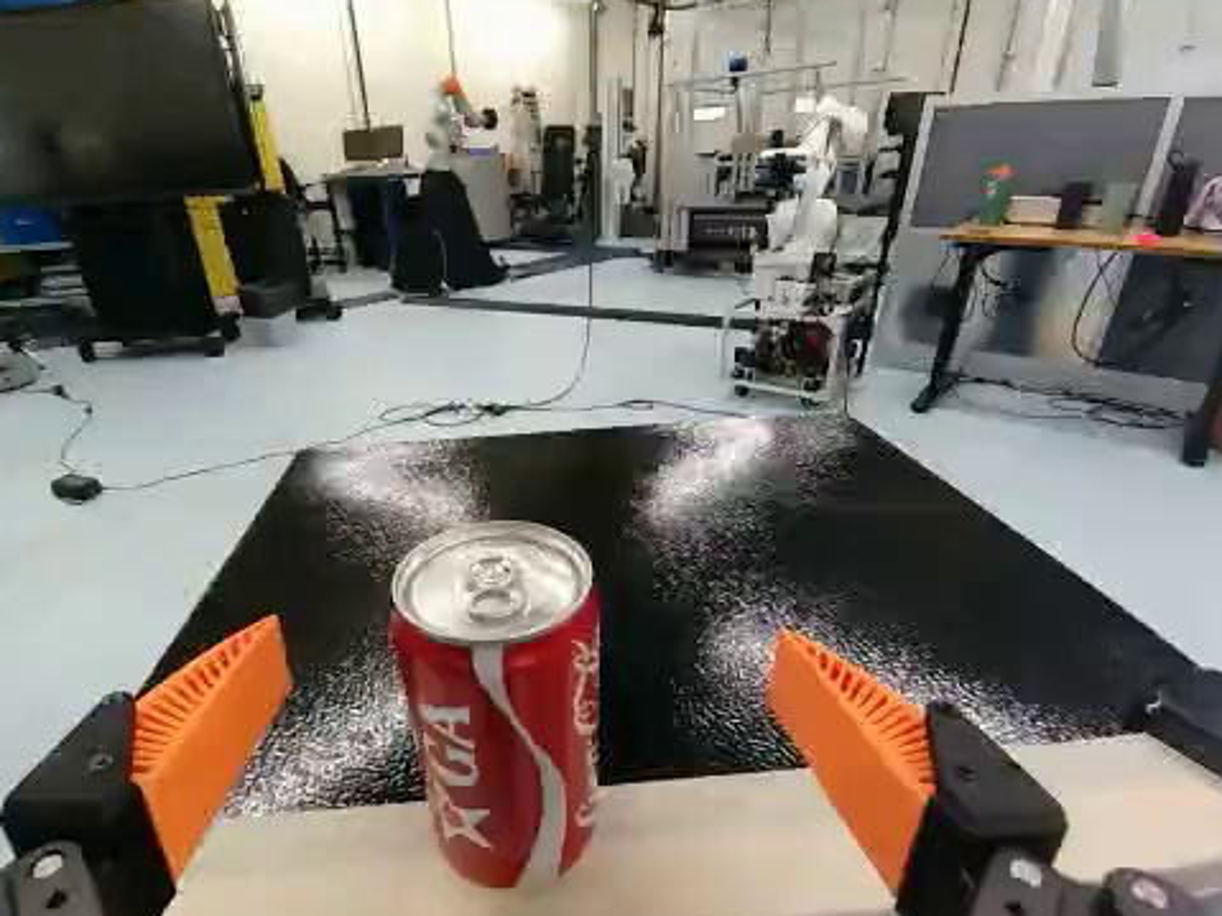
The real width of the red soda can is roughly 2.0 in.
Measured end to end, the red soda can is approximately 4.5 in.
The camera sees the red soda can at a depth of 6.0 in.
